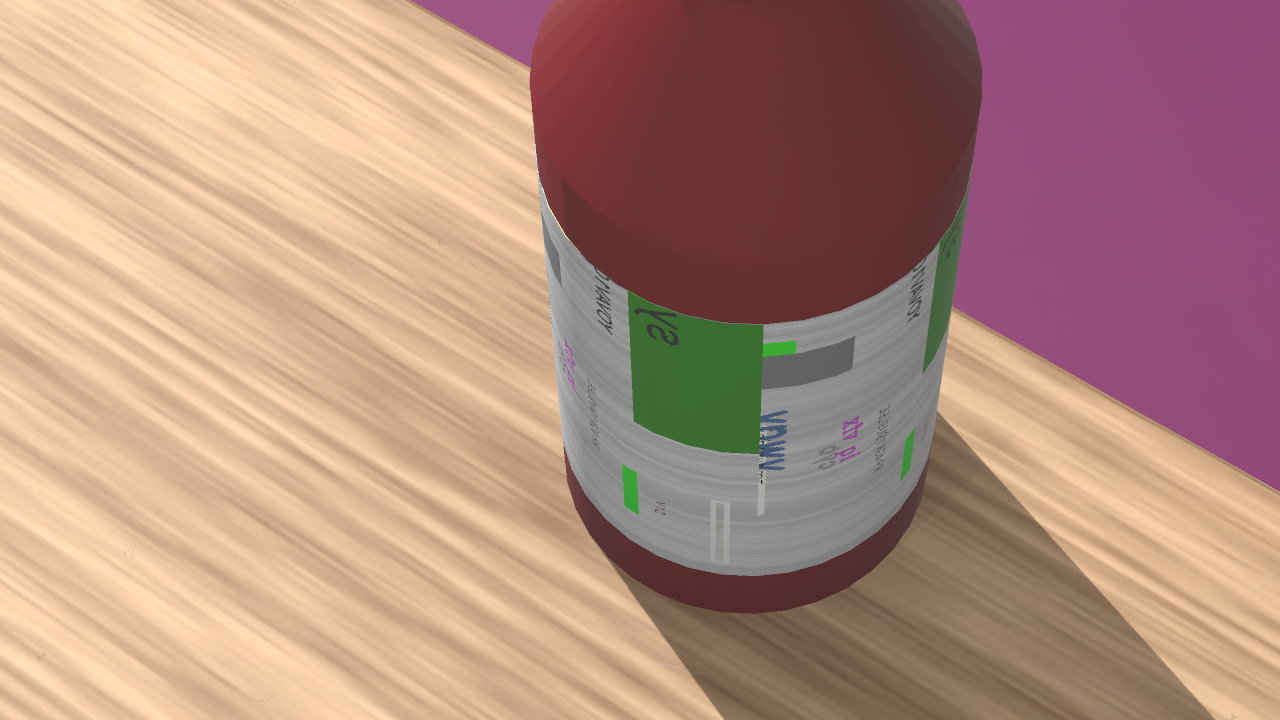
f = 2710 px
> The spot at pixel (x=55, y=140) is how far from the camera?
I'd estimate 52.9 cm.
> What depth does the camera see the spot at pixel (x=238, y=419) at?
The camera is 49.6 cm from the spot at pixel (x=238, y=419).
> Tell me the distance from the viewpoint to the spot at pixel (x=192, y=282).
It's 51.2 cm away.
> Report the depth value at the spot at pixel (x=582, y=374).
Approximately 43.1 cm.
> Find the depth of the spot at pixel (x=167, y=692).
Around 46.8 cm.
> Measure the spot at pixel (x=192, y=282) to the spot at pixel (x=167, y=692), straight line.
8.4 cm
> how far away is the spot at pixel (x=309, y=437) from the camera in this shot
Somewhere near 49.4 cm.
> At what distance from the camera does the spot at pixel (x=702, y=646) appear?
I'd say 47.1 cm.
